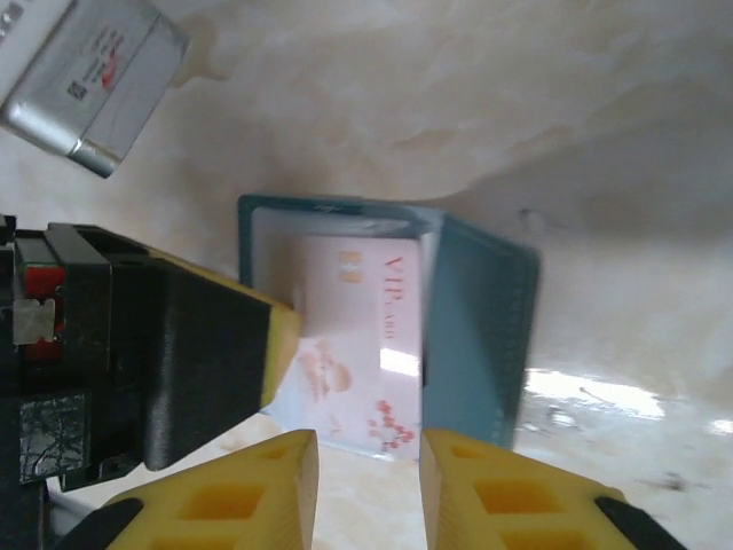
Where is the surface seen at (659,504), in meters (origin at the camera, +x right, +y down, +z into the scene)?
(0.103, 0.079, 0.157)

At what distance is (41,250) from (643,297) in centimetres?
17.4

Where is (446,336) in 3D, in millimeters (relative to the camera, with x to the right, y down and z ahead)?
(30, 22, 172)

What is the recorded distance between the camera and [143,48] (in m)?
0.105

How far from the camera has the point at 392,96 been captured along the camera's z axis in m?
0.160

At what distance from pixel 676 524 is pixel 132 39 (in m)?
0.222

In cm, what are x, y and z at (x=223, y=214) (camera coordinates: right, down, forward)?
(-6.4, -2.9, 20.3)

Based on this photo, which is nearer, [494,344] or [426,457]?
[426,457]

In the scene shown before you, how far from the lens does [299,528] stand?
0.072 metres

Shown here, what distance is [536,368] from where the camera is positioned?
0.163m

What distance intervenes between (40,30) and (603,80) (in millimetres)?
145

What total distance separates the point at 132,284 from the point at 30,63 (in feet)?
0.172

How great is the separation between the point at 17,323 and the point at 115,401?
0.131 ft

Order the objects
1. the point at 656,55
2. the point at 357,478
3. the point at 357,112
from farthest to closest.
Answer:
the point at 357,478, the point at 357,112, the point at 656,55

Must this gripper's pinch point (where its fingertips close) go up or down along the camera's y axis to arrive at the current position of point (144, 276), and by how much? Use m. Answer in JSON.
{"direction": "up", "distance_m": 0.036}

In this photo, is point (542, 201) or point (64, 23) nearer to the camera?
point (64, 23)

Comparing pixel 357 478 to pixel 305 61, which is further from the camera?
pixel 357 478

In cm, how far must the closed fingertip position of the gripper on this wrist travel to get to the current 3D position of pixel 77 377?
6.7

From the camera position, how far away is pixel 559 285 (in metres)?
0.153

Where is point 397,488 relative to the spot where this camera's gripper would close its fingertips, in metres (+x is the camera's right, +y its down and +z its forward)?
(0.013, 0.058, 0.107)

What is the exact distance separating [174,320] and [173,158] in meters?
0.115

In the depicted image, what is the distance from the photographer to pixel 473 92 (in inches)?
5.87

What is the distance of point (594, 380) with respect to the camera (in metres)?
0.156

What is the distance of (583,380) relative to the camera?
0.157 metres

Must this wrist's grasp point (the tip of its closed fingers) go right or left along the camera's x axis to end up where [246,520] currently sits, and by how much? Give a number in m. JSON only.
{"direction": "left", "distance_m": 0.016}

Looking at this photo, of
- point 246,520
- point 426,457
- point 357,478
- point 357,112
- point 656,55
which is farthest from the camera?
point 357,478

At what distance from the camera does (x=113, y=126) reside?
4.10 inches
